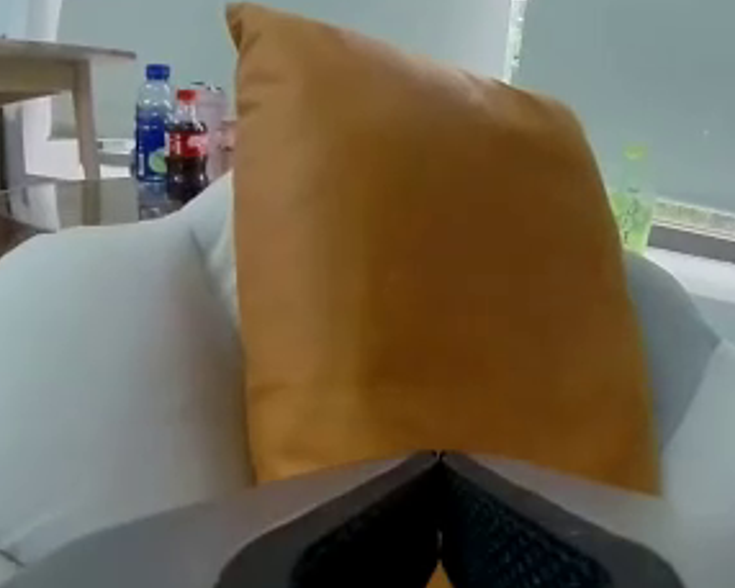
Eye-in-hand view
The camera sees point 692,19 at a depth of 469 mm.
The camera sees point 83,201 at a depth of 667 mm.
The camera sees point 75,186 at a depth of 707 mm.
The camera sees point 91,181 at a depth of 738 mm.
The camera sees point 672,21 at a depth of 490 mm.
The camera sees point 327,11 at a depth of 786 mm.
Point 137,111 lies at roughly 557 mm from the camera.
